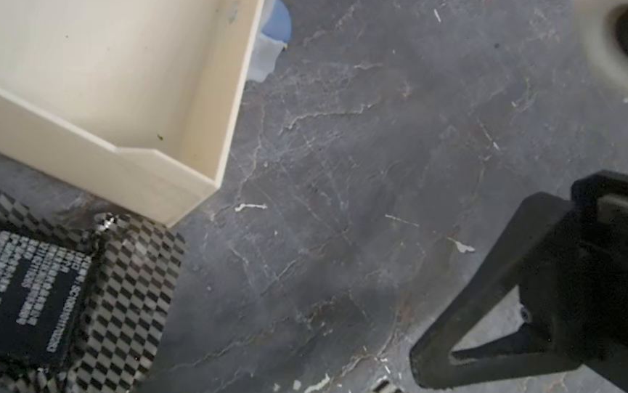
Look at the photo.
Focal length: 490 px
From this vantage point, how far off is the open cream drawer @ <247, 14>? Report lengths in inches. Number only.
6.9
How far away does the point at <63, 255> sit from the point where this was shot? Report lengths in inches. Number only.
5.5
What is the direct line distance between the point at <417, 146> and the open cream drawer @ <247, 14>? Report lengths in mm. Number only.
139
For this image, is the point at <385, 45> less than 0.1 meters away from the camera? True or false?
false
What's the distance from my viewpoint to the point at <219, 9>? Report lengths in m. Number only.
0.223
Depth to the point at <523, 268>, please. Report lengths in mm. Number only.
171
